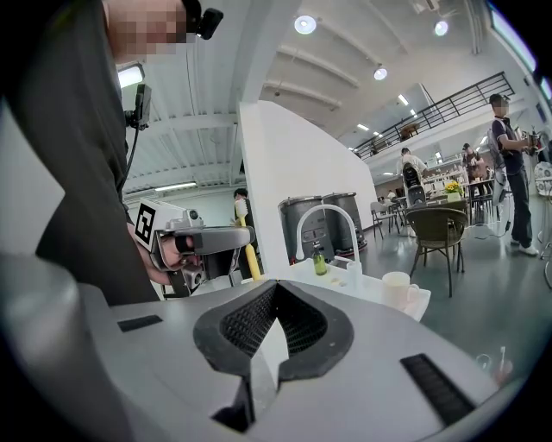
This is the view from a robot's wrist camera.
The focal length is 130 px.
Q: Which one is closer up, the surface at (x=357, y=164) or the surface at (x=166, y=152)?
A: the surface at (x=166, y=152)
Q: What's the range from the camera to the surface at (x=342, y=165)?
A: approximately 2.95m
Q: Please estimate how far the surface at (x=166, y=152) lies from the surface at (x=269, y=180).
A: approximately 2.51m
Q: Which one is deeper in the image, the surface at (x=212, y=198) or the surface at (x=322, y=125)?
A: the surface at (x=322, y=125)
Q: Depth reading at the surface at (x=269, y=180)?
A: approximately 1.34m
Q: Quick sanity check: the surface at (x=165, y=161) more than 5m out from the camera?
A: no
